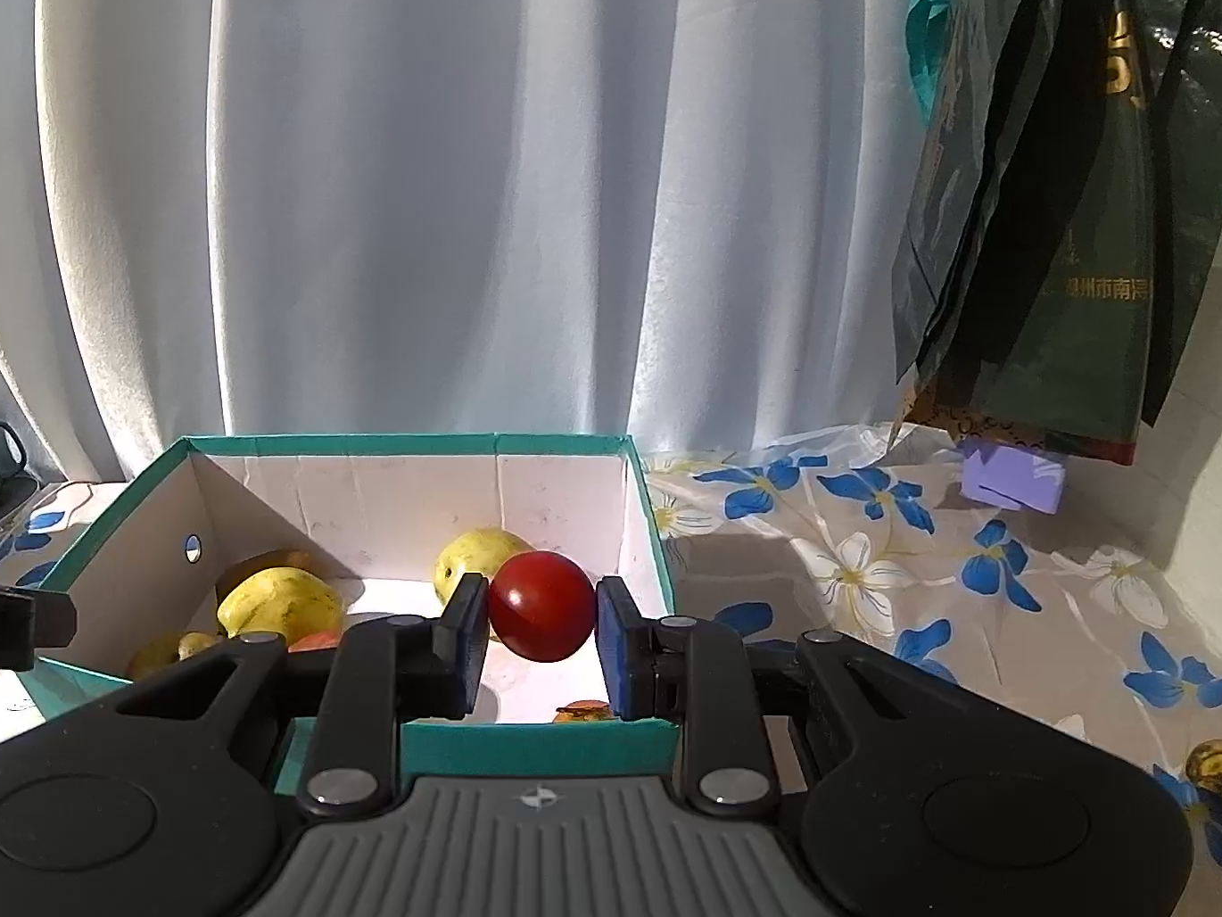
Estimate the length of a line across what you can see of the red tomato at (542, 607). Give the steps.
Actual span ~ 2.3 cm
Opposite edges: (542, 551), (542, 661)
Span in pixels = 661 - 551 = 110 px
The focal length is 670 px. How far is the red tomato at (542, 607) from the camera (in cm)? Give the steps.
Depth = focal length * actual span / span in pixels = 670 * 2.3 / 110 = 14.0 cm
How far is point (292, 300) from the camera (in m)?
0.476
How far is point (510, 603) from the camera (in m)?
0.129
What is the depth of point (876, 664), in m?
0.077
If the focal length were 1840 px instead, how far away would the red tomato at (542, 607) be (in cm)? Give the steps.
Depth = focal length * actual span / span in pixels = 1840 * 2.3 / 110 = 38.5 cm
